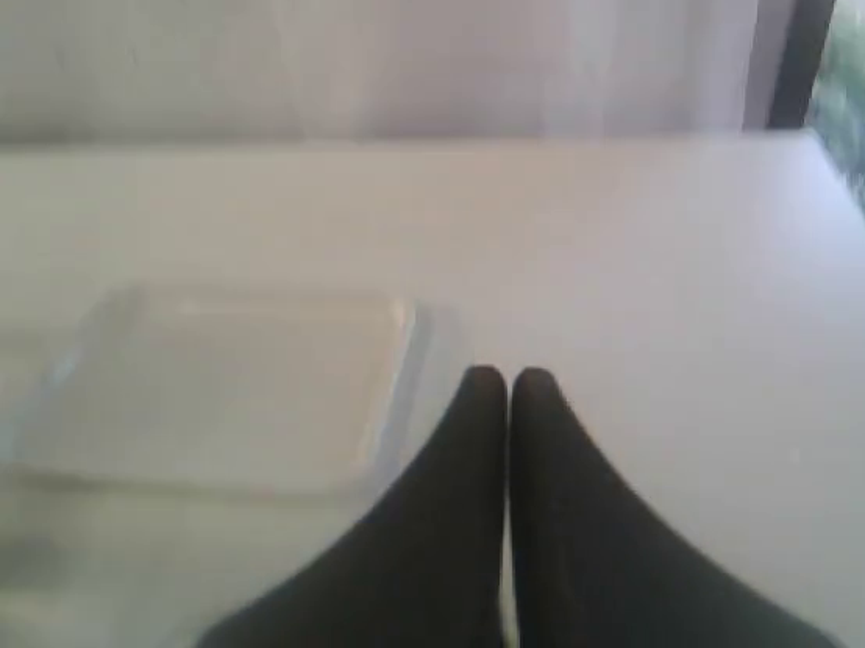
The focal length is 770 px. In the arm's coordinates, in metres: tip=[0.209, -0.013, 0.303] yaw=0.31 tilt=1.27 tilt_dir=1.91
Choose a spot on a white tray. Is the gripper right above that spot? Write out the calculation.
White tray: pixel (234, 383)
Spot straight below the gripper: below the image
Error right in the image: about -0.196 m
Error up in the image: about 0.278 m
Image right, in the arm's axes = (cos(yaw), sin(yaw)) = (cos(0.31), sin(0.31)) = (0.952, 0.305)
Image up, in the arm's axes = (-sin(yaw), cos(yaw)) = (-0.305, 0.952)
Move = error right * image right + error up * image up = -0.196 * (0.952, 0.305) + 0.278 * (-0.305, 0.952) = (-0.271, 0.205) m
New position = tip + move = (0.209, -0.013) + (-0.271, 0.205) = (-0.062, 0.192) m
Length of the move = sqrt((-0.271)^2 + 0.205^2) = 0.340 m
Lined up (within 0.02 m)? 0.340 >= 0.02, so no
